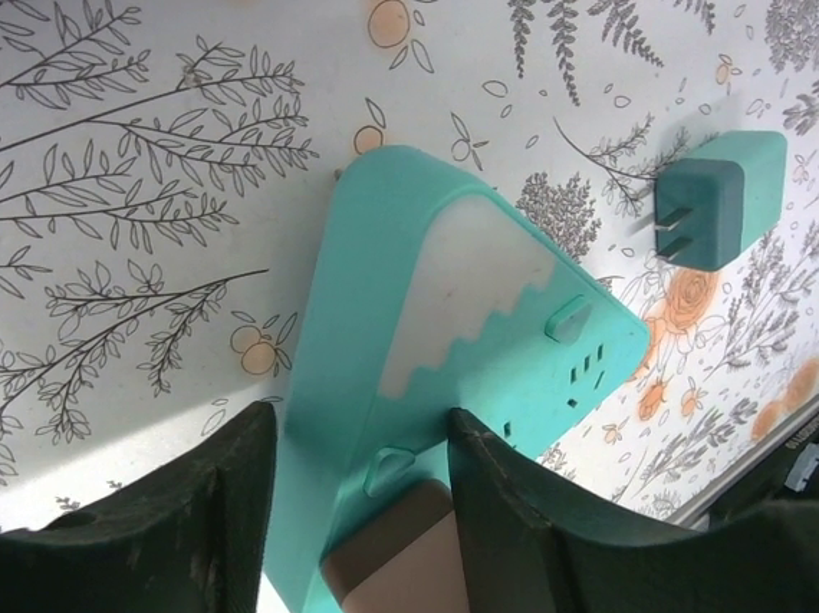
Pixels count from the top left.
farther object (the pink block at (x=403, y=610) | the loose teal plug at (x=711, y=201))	The loose teal plug.
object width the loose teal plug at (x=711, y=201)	5 centimeters.
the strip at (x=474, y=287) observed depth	13 centimeters.
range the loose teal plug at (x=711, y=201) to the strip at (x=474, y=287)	14 centimeters.
